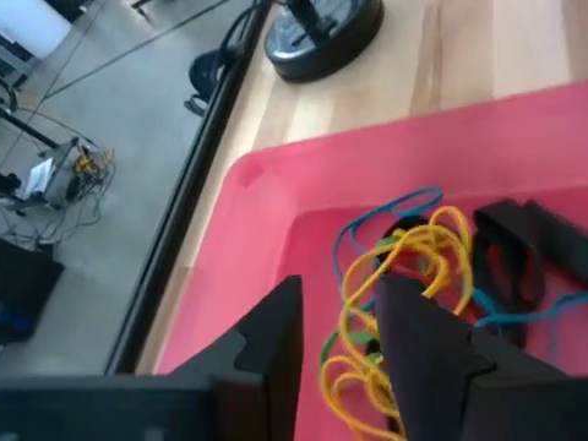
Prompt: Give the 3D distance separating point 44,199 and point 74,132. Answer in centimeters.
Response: 72.0cm

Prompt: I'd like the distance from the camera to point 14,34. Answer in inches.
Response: 176.7in

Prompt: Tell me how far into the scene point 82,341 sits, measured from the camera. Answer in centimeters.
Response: 192.7cm

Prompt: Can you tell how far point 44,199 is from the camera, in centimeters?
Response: 279.9cm

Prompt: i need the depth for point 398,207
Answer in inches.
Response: 10.1in

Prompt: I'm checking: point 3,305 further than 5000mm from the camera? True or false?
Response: False

